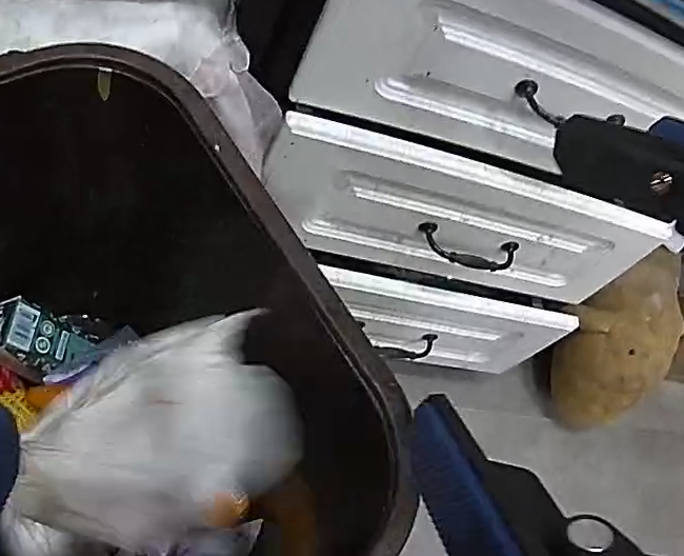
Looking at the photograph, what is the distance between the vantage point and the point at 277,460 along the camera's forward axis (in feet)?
1.180

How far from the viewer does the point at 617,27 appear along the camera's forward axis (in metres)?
0.418

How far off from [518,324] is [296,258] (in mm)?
509

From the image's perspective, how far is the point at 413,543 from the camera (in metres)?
0.821

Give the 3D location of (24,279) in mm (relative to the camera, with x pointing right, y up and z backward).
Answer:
(-229, -3, -430)

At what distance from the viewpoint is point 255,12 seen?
1.467ft

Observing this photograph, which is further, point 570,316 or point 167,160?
point 570,316

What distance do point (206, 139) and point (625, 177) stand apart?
210mm

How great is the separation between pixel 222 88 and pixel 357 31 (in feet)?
0.341

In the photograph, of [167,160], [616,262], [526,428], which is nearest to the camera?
[167,160]

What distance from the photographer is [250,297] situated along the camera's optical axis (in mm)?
325

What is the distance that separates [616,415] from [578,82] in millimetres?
608

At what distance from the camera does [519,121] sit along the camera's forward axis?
0.507 metres

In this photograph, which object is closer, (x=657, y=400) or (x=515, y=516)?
(x=515, y=516)

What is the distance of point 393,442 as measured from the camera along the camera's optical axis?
0.269m

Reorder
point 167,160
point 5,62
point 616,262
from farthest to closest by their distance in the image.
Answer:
point 616,262 > point 167,160 > point 5,62

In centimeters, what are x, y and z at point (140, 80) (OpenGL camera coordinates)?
(-10.2, 10.2, -31.1)

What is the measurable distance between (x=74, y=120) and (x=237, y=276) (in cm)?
12.8

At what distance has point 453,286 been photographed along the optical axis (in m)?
0.706

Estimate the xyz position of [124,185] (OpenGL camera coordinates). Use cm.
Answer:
(-13.0, 5.5, -37.2)

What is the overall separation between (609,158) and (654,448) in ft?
3.470

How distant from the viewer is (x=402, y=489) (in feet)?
0.849
